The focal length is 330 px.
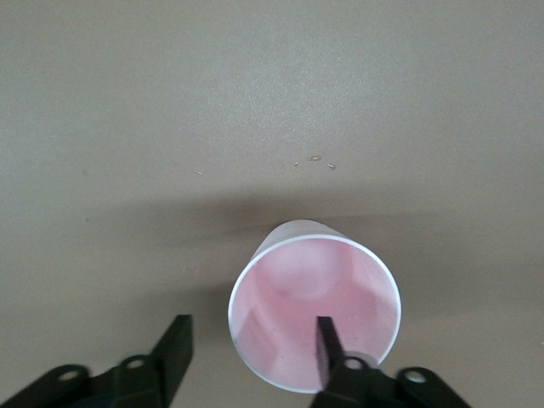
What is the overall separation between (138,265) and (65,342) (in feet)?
0.266

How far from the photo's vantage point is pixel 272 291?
0.713ft

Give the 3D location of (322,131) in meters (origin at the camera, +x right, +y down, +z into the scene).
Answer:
(0.031, -0.049, 0.213)

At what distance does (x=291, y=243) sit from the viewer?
0.220 meters

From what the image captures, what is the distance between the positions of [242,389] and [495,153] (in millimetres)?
241

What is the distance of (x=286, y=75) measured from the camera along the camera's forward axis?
207 millimetres

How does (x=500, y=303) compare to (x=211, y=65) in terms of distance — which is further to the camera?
(x=500, y=303)

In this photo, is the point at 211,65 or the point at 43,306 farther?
the point at 43,306

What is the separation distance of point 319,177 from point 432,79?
9.4 cm

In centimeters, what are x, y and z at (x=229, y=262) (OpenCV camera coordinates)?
(-3.1, 3.7, 22.6)

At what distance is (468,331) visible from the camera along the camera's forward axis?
0.235 m

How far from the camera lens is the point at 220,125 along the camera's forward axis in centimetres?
21.2

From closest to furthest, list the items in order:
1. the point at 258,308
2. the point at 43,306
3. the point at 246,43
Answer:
1. the point at 258,308
2. the point at 246,43
3. the point at 43,306

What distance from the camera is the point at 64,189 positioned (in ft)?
0.713

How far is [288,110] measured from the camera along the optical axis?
0.210m

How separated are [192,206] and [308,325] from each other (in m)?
0.105

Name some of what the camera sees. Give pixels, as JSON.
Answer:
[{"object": "pink cup", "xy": [315, 314]}]

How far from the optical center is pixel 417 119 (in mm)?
212
